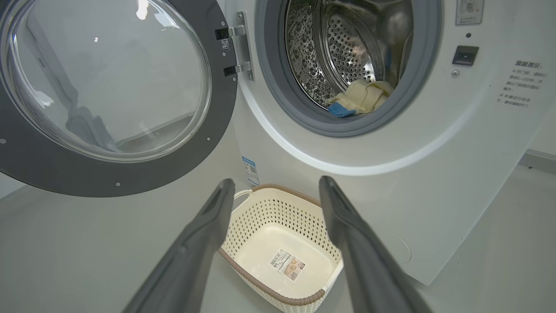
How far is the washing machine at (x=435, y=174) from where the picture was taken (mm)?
314 millimetres
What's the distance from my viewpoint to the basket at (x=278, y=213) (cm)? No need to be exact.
62 centimetres
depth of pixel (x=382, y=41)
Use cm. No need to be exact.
62 centimetres
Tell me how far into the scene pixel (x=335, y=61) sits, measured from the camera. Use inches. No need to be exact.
27 inches
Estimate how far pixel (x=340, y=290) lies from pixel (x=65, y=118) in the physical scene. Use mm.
633 millimetres
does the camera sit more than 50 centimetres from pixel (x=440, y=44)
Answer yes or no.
no
